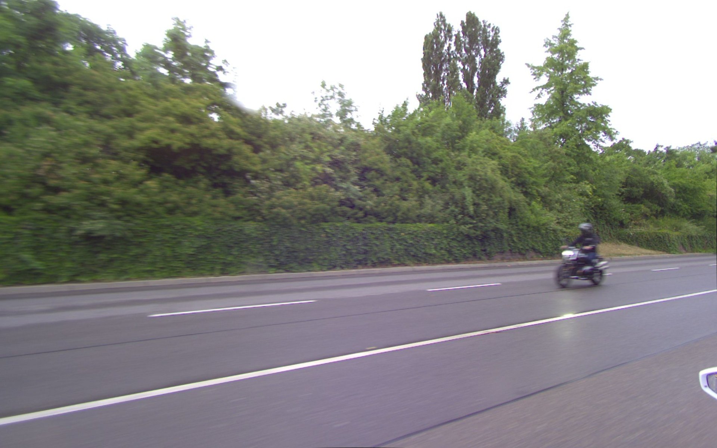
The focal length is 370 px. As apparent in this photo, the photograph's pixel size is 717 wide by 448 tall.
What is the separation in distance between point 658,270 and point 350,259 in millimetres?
11403

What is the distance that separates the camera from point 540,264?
14.8 meters

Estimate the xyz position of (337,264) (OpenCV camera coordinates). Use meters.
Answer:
(-0.78, 1.18, 11.86)

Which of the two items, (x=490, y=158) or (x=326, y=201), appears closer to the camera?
(x=326, y=201)

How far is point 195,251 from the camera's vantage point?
994 centimetres

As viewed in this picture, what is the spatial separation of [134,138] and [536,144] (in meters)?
19.6

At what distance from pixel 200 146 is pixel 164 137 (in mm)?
1633

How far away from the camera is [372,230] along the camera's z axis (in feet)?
42.8

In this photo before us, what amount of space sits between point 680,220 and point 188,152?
32.5 meters

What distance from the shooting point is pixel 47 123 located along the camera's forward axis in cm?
899

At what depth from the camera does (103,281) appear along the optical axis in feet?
27.9

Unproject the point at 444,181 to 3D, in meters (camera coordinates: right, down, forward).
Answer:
(3.72, -1.95, 16.52)

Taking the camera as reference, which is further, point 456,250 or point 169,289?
point 456,250

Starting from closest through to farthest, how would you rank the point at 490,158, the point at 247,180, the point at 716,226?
1. the point at 247,180
2. the point at 490,158
3. the point at 716,226

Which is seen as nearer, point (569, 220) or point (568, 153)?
point (569, 220)

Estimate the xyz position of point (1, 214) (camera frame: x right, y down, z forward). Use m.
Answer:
(-7.99, -0.27, 8.16)

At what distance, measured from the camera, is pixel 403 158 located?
49.9 feet

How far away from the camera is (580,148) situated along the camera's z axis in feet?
77.4

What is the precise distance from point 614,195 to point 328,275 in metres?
26.5

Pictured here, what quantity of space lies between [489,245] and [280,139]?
31.9 feet

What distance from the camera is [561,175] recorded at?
22.2 metres

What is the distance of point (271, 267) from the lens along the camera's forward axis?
10.8 m

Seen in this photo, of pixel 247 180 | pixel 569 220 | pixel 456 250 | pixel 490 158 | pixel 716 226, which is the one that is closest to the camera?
pixel 247 180
